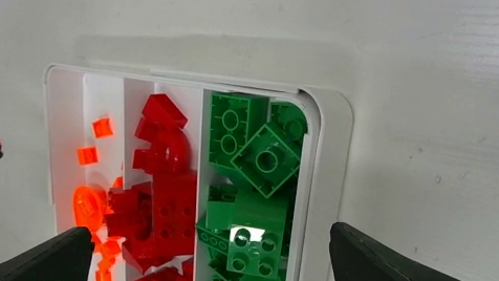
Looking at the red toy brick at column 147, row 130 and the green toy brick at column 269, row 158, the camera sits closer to the green toy brick.
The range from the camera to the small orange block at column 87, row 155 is 39.9 cm.
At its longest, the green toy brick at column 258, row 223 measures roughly 4.7 cm.
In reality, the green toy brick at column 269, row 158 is 3.4 cm wide.
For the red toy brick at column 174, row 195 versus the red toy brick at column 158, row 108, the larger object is the red toy brick at column 174, row 195.
